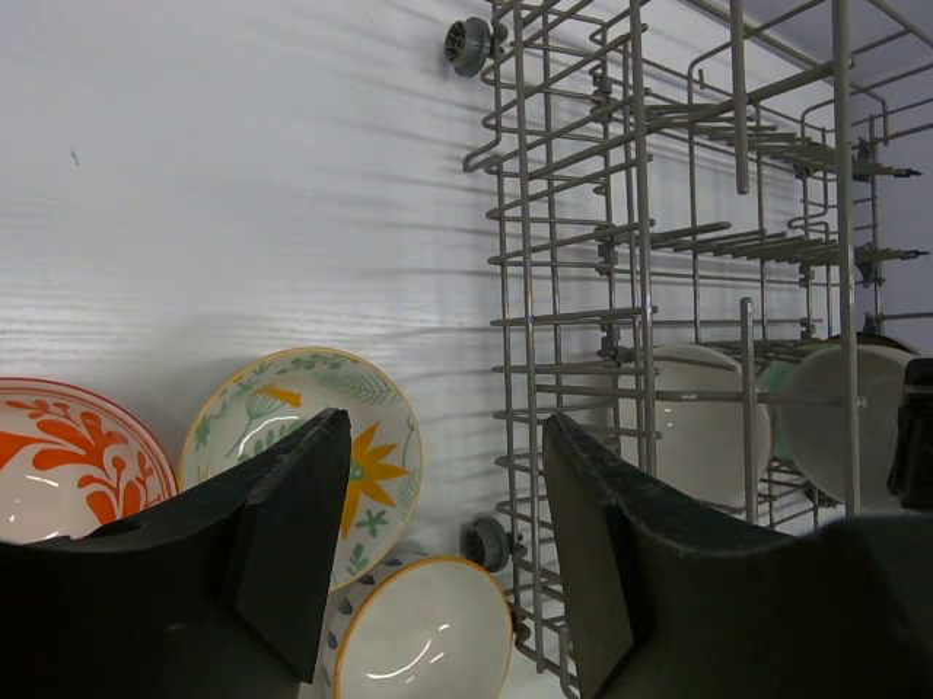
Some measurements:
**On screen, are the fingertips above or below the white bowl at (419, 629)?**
The fingertips appear above the white bowl at (419, 629) in the photo.

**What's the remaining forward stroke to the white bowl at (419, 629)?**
I'd say 7 millimeters.

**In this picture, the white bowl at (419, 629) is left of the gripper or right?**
Left, as far as I can tell.

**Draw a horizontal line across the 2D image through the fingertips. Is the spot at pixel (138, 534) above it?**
No.

